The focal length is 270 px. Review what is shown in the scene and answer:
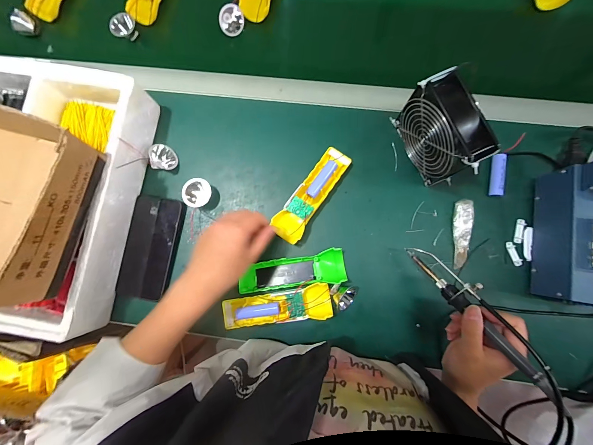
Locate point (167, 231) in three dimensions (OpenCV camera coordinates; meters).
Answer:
(-0.207, 0.015, 0.427)

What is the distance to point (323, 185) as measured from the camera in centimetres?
41.4

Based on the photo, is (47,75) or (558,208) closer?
(558,208)

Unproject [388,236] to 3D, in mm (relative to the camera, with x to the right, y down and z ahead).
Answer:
(146, 22, 421)

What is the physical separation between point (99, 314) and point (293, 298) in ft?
0.96

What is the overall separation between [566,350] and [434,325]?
17.8 centimetres

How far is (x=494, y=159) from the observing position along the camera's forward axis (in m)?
0.41

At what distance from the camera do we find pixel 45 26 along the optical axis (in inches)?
19.95

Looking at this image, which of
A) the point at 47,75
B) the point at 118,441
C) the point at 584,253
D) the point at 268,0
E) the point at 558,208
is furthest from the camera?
the point at 268,0

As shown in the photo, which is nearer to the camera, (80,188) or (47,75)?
(80,188)

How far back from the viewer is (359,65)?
0.88m

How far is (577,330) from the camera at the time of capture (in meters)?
0.35

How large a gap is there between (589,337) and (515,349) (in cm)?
16.1

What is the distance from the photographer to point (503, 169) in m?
0.40

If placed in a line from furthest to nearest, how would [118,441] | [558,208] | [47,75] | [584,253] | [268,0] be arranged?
[268,0] > [47,75] > [558,208] > [584,253] > [118,441]

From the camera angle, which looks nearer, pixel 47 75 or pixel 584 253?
pixel 584 253

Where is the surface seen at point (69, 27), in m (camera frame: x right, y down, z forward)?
(-0.453, -0.390, 0.530)

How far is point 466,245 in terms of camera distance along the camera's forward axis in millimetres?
406

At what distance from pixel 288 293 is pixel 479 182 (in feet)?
1.13

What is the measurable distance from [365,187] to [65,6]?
666 millimetres

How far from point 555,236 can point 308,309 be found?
354mm

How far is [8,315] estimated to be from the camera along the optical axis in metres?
0.36

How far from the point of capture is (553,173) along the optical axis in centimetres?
37.8
